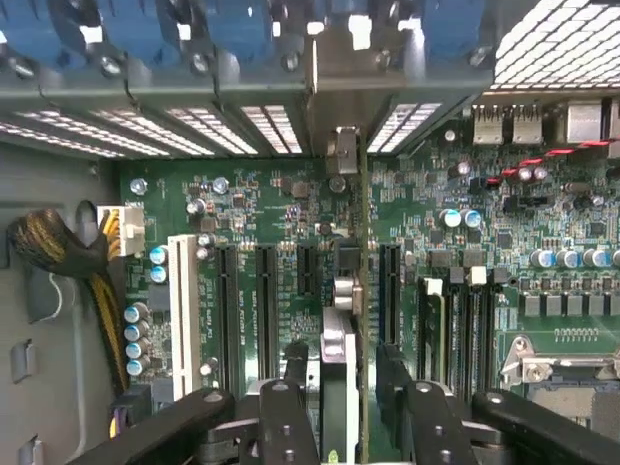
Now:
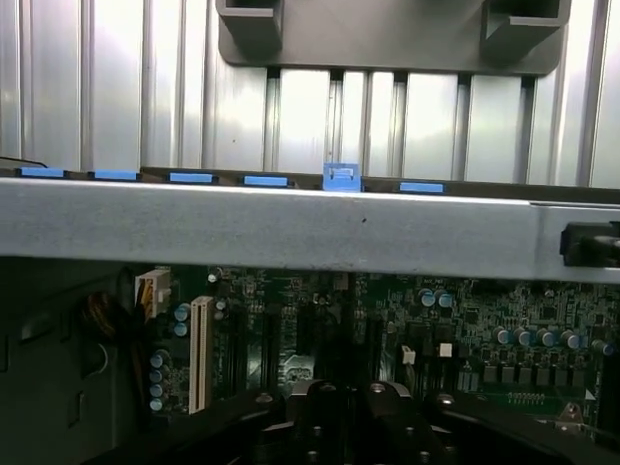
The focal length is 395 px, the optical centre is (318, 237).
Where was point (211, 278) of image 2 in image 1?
[190, 207]
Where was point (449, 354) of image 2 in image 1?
[483, 280]
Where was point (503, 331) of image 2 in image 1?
[545, 252]
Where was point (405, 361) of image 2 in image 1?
[430, 292]
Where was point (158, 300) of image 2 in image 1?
[127, 235]
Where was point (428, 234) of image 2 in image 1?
moved
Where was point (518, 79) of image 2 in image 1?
out of view
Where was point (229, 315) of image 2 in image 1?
[215, 255]
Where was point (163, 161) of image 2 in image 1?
hidden
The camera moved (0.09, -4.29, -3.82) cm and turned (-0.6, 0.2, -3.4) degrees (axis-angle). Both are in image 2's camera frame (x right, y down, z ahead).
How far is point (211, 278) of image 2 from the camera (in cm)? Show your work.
Match in image 1: (190, 207)
Lens distortion: small
With the camera's turn undone = (190, 207) rotated by (0.6, -0.2, 3.4) degrees = (190, 195)
Parallax in y = 195 − 278 = -83 px
Pixels from centre = 195 − 237 = -42 px
Depth = (focal length × move down − pixels from centre × move ahead) / parallax = (395 × (-4.29) − (-42) × (-3.82)) / (-83) = (-1694.55 − 160.44) / (-83) = -1854.99 / (-83) = 22.3 cm
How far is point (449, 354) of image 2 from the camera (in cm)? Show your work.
Match in image 1: (483, 280)
Lens distortion: small
With the camera's turn undone = (483, 280) rotated by (0.6, -0.2, 3.4) degrees = (478, 285)
Parallax in y = 285 − 354 = -69 px
Pixels from centre = 285 − 237 = 48 px
Depth = (focal length × move down − pixels from centre × move ahead) / parallax = (395 × (-4.29) − 48 × (-3.82)) / (-69) = (-1694.55 − (-183.36)) / (-69) = -1511.19 / (-69) = 21.9 cm
